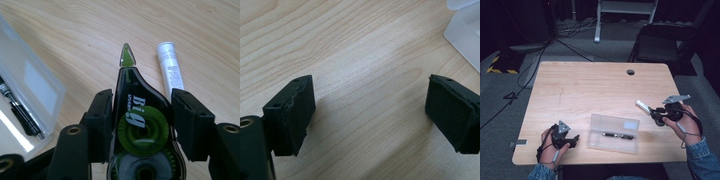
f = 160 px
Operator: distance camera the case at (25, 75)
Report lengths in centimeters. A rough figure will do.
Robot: Around 23 centimeters
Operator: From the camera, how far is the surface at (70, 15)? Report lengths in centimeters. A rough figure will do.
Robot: Around 27 centimeters
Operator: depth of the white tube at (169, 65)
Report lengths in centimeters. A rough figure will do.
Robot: Around 20 centimeters
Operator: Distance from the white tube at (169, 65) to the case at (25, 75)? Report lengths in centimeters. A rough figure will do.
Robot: Around 19 centimeters
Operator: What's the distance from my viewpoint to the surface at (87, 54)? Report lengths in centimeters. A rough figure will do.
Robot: Around 24 centimeters
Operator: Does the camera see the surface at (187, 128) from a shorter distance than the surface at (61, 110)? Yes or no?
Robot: Yes
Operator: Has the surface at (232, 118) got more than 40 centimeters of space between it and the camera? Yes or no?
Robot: No
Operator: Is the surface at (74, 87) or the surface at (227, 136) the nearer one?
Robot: The surface at (227, 136)
